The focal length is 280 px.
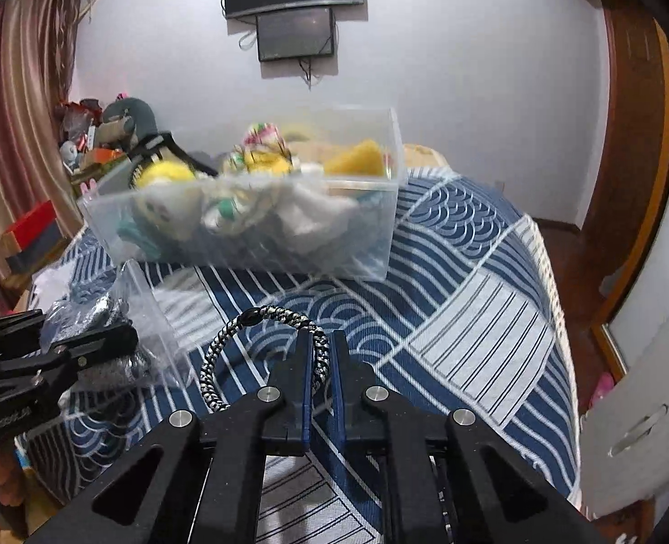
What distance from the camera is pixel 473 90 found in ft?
3.88

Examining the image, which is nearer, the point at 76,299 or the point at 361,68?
the point at 76,299

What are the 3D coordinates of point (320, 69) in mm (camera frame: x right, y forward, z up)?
(-57, 1204, 1064)

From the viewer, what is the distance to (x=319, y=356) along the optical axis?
0.12 m

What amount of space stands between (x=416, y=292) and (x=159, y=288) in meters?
0.18

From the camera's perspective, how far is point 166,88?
1.22m

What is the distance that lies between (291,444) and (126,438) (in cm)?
12.7

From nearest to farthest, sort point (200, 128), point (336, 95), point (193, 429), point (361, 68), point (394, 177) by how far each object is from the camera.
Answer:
point (193, 429) → point (394, 177) → point (200, 128) → point (361, 68) → point (336, 95)

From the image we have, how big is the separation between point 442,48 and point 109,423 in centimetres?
174.5

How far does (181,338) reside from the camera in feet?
0.51

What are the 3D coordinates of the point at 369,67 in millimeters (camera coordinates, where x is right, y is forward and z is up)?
(203, 1179, 1064)

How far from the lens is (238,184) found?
13.5cm

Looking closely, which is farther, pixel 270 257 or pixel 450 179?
pixel 450 179

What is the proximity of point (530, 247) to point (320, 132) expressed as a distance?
0.768ft

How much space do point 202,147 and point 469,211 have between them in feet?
0.95

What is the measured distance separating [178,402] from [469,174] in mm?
1782

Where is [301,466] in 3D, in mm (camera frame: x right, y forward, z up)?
(-14, 106, -89)

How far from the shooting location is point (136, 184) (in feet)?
0.55

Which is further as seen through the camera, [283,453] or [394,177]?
[394,177]

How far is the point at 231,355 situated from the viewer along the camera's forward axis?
0.15 metres

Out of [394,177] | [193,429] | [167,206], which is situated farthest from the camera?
[167,206]

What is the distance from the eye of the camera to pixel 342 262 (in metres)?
0.17

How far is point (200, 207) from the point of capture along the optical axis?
15.0 centimetres
